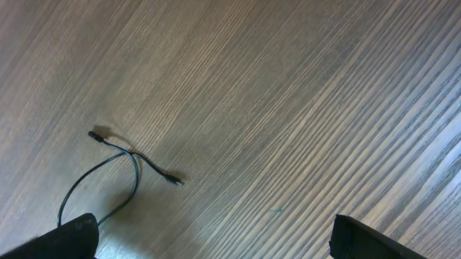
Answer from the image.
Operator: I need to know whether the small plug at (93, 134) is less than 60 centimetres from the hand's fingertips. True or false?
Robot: true
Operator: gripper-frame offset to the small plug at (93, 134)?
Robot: left: 17.2 centimetres; down: 6.6 centimetres; forward: 23.4 centimetres
